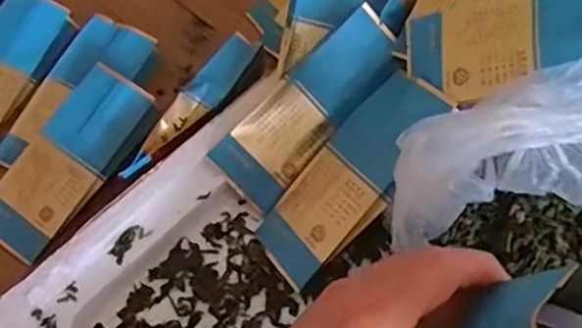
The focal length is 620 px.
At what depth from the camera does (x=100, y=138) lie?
1.308 ft

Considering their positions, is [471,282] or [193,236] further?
[193,236]

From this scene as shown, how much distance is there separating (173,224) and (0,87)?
0.184 metres

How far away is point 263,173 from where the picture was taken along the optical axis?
1.227ft

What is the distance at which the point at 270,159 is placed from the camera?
37.2 cm

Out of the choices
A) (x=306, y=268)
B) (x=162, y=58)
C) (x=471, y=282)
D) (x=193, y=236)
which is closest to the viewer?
(x=471, y=282)

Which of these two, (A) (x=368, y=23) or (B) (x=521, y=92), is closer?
(B) (x=521, y=92)

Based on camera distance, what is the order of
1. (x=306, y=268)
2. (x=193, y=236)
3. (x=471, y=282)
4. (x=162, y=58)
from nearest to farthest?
1. (x=471, y=282)
2. (x=306, y=268)
3. (x=193, y=236)
4. (x=162, y=58)

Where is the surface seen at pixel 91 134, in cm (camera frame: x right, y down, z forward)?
(-12.8, -1.9, 40.1)

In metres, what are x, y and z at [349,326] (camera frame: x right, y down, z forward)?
(0.023, 0.065, 0.252)

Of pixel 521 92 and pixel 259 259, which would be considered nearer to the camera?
pixel 521 92

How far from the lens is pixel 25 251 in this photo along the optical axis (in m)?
0.390

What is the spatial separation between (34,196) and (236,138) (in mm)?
138

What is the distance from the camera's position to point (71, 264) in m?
0.337

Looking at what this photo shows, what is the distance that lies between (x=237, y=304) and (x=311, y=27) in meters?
0.170

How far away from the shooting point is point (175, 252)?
0.366 metres

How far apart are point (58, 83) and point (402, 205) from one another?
0.265 metres

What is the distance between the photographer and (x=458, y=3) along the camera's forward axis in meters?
0.347

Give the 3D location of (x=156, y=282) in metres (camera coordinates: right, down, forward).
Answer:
(-0.077, 0.068, 0.358)

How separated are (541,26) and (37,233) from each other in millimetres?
315

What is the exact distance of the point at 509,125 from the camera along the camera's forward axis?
0.258m

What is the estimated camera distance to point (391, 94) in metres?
0.356
